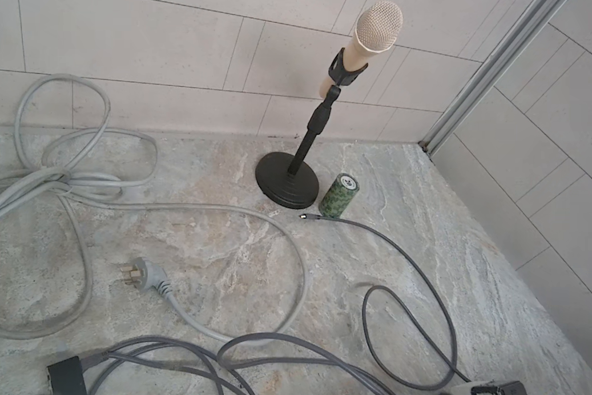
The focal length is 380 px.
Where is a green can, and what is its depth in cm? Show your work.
Location: (341, 192)
Opposite edges: (325, 216), (352, 176)
Size in pixels = sqrt((352 - 325)**2 + (216 - 176)**2) = 48 px
True size ~ 7.4 cm
Distance from the camera = focal length * true size / size in pixels = 380 * 7.4 / 48 = 58.6 cm
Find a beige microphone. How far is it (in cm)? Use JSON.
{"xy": [379, 23], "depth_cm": 41.1}
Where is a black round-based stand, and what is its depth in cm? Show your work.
Location: (291, 190)
Opposite edges: (258, 163), (316, 198)
Size in pixels = sqrt((316 - 258)**2 + (198 - 163)**2) = 68 px
True size ~ 10.8 cm
Distance from the camera = focal length * true size / size in pixels = 380 * 10.8 / 68 = 60.4 cm
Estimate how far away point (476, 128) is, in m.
0.827
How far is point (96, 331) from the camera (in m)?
0.402
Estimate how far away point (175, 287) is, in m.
0.460
